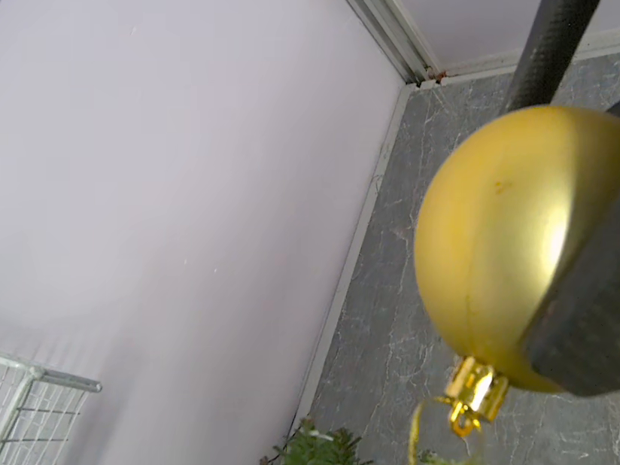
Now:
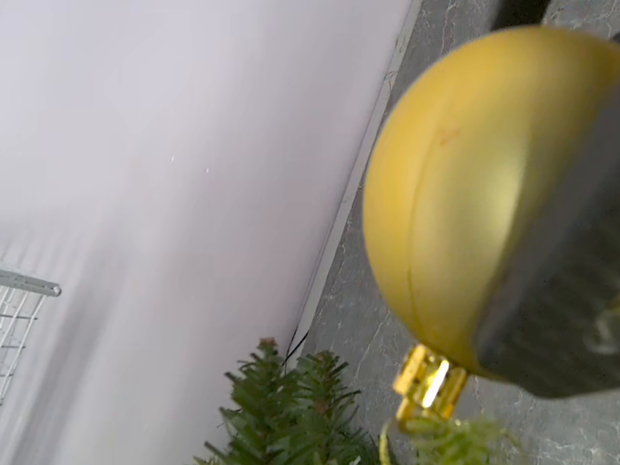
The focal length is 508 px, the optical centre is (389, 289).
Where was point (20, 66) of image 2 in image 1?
[59, 192]
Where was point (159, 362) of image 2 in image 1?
[167, 453]
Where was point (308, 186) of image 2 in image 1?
[305, 280]
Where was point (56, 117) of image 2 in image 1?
[86, 232]
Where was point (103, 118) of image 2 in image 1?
[126, 231]
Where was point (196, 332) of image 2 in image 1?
[201, 422]
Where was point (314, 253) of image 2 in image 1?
[311, 341]
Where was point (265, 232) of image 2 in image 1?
[266, 324]
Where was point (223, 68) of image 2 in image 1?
[231, 182]
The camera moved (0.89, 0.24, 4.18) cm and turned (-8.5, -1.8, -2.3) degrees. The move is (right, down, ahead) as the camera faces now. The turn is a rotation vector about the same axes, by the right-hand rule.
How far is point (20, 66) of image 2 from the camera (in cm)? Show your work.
Match in image 1: (59, 192)
Lens distortion: small, but non-square pixels can throw off triangulation
Depth by eye ≈ 32.2 cm
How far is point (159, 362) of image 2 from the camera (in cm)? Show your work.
Match in image 1: (167, 453)
Lens distortion: small, but non-square pixels can throw off triangulation
Depth by eye ≈ 43.9 cm
